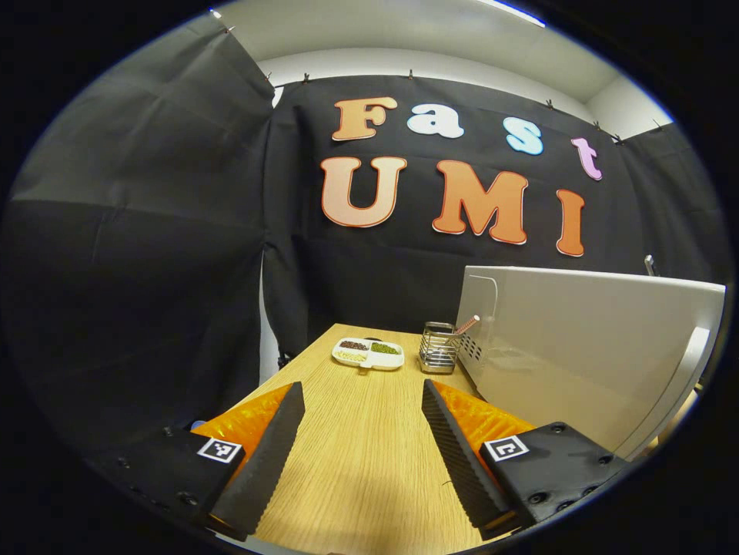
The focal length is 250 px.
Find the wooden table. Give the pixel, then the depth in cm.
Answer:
[366, 462], 19.8 cm

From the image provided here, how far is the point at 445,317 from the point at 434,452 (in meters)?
0.665

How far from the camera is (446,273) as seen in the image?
2.753 ft

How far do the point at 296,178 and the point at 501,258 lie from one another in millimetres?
863

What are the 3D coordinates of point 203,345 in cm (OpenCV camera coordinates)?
(-47.8, 22.3, 57.0)

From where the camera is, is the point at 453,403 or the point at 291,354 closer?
the point at 453,403

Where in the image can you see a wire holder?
(437, 357)

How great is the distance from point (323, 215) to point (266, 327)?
554 mm

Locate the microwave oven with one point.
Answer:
(590, 347)

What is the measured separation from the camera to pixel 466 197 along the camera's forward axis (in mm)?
805

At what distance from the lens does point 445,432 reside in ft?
0.303

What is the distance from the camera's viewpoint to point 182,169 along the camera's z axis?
0.425 meters

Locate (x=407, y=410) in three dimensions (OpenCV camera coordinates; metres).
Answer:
(0.061, 0.232, 0.326)

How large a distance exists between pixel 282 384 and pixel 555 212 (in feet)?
3.625

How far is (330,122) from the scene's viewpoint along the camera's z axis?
0.844 m

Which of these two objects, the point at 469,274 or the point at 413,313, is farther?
the point at 413,313

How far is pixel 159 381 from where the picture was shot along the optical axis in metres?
0.387

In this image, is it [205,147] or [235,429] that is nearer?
[235,429]

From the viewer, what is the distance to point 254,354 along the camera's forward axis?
83.9 centimetres

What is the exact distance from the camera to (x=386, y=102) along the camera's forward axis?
0.814 m
